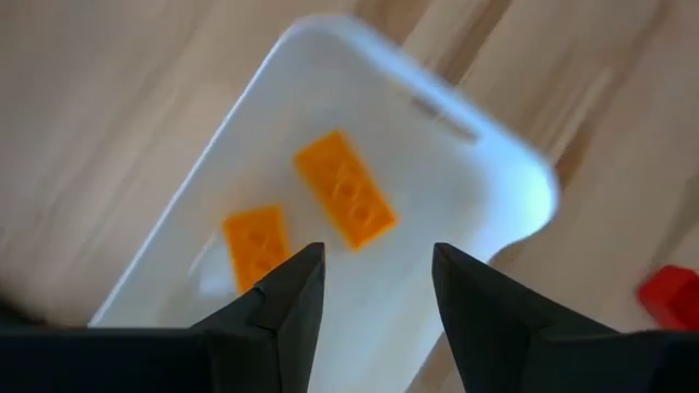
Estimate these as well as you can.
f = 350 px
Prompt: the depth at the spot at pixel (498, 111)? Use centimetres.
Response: 23.7 centimetres.

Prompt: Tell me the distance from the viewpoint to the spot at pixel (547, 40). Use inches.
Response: 9.4 inches.

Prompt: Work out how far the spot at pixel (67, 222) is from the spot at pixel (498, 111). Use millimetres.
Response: 280 millimetres.

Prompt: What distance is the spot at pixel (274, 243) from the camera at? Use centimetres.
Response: 20.4 centimetres.

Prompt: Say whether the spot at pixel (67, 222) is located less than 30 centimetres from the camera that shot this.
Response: Yes.

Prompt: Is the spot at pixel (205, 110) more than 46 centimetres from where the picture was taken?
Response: No.

